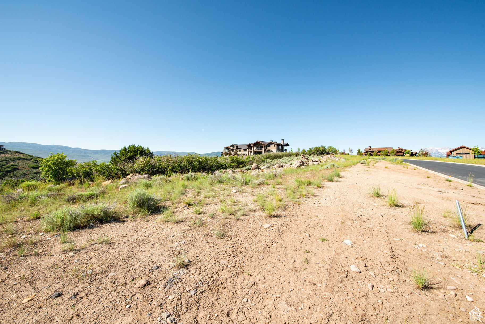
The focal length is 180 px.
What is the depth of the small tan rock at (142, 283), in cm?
245.5
